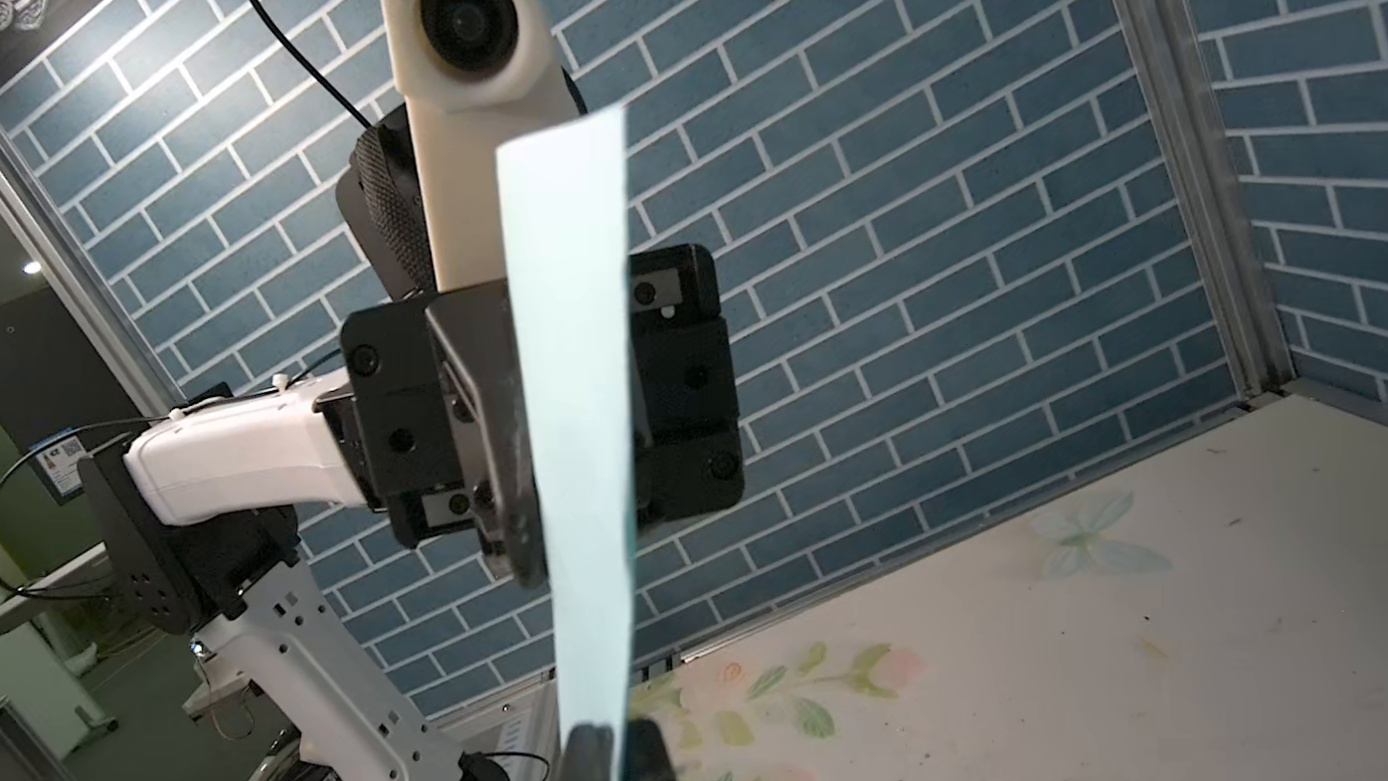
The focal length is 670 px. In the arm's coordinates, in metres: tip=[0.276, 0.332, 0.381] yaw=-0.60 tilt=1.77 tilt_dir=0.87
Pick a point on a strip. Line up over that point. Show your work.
Strip: at (569, 368)
Spot straight below the gripper: (602, 749)
Gap right in the picture ≈ 0.021 m (measured parallel to the ground, though from here the point appears left of the landing spot)
Gap up in the picture ≈ -0.004 m
Picture right, in the arm's axes = (cos(yaw), sin(yaw)) = (cos(-0.60), sin(-0.60)) = (0.825, -0.565)
Picture up, in the arm's axes = (-sin(yaw), cos(yaw)) = (0.565, 0.825)
Move = gap right × picture right + gap up × picture up = 0.021 × (0.825, -0.565) + (-0.004) × (0.565, 0.825) = (0.015, -0.015) m
New position = tip + move = (0.276, 0.332) + (0.015, -0.015) = (0.291, 0.317) m
Length of the move = √(0.015² + (-0.015)²) = 0.021 m
Lined up already (within 0.02 m)? 0.021 ≥ 0.02, so no
